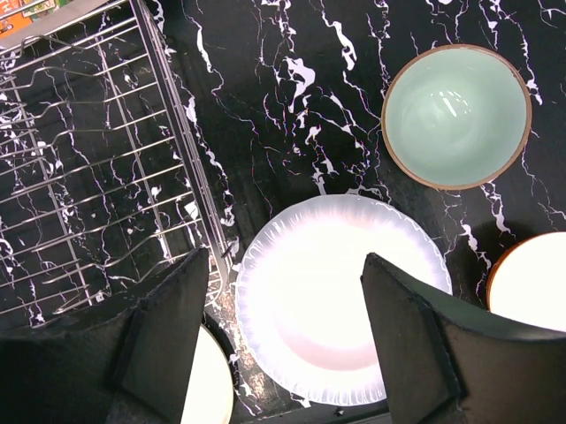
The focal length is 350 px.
As seen in the photo, from the gripper the white plate near <327, 300> is off to the right.
The horizontal direction the white plate near <327, 300> must move in the image to reach the pale green bowl near <457, 116> is right.
Looking at the image, the pale green bowl near <457, 116> is positioned relative to the white plate near <327, 300> in this vertical direction: up.
